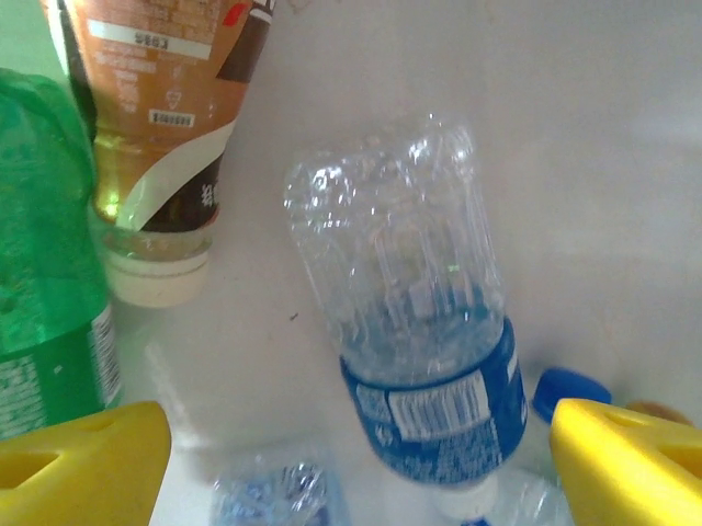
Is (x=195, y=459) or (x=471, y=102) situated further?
(x=195, y=459)

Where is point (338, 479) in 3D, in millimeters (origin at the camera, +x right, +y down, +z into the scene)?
(-7, 109, 215)

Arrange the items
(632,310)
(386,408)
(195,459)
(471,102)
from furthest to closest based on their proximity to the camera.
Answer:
(632,310) > (195,459) > (471,102) > (386,408)

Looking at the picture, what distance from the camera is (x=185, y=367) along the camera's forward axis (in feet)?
0.586

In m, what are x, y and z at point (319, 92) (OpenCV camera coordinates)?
(-0.011, -0.061, 0.154)

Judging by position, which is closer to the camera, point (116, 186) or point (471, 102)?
point (116, 186)

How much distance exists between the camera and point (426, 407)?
134mm

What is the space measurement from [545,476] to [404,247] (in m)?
0.197

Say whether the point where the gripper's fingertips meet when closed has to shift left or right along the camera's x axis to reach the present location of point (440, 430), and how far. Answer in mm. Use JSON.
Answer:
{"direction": "right", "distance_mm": 27}

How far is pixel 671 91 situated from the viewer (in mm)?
182

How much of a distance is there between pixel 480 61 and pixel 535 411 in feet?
0.499

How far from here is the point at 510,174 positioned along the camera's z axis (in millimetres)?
180

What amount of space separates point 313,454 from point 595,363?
0.152 m

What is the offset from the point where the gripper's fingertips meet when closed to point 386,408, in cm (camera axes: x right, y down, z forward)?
(1.0, 1.2, 4.5)

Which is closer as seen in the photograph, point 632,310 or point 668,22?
point 668,22

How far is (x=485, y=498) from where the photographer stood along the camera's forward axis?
177 millimetres

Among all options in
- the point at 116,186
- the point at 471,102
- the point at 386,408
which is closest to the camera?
the point at 116,186

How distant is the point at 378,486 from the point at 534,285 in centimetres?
12.8

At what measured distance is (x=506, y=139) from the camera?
17.4 centimetres

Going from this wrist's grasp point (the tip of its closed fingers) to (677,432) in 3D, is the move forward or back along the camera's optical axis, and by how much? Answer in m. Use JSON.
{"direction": "back", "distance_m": 0.021}

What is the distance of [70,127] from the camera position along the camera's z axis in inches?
4.45

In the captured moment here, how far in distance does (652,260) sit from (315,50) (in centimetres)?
18.6

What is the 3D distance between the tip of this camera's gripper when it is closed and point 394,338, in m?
0.039

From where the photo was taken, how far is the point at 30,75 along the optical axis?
0.134 meters

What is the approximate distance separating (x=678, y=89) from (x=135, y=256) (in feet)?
0.734

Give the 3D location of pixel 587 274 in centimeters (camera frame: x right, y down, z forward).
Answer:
(11.3, 0.6, 20.4)

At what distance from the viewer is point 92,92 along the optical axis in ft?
0.341
